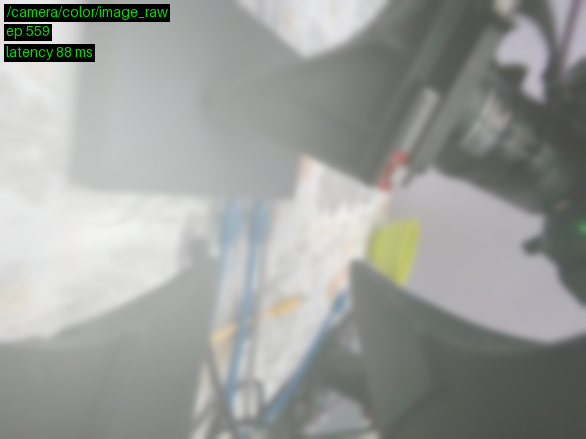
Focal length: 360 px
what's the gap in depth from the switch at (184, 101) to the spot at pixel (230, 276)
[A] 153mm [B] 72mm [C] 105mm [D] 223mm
[C] 105mm
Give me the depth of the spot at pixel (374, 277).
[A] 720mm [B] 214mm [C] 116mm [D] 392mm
[C] 116mm
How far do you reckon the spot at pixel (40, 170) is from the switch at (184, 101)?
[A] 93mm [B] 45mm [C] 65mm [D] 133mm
[C] 65mm
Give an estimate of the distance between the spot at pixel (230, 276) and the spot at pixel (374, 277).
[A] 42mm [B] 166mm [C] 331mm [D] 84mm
[B] 166mm
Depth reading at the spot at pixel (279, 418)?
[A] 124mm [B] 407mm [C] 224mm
[B] 407mm
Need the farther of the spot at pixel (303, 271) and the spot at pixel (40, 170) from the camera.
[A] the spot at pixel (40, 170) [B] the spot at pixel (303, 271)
[B] the spot at pixel (303, 271)
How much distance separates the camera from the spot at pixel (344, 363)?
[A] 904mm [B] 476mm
[B] 476mm
